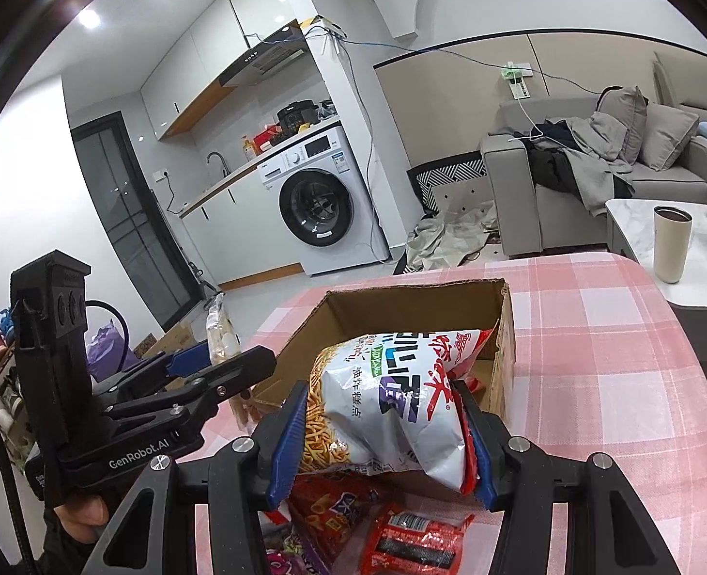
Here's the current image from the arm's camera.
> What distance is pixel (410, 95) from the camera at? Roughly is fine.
2.2 meters, roughly.
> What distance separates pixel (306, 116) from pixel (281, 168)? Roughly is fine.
They're about 0.6 meters apart.
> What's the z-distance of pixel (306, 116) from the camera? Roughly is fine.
I'd say 2.2 meters.
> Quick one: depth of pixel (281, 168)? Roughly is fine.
Pixel (281, 168) sits about 2.0 meters away.
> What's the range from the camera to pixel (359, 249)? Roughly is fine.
Roughly 2.3 meters from the viewpoint.
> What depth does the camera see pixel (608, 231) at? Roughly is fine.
That's 0.8 meters.
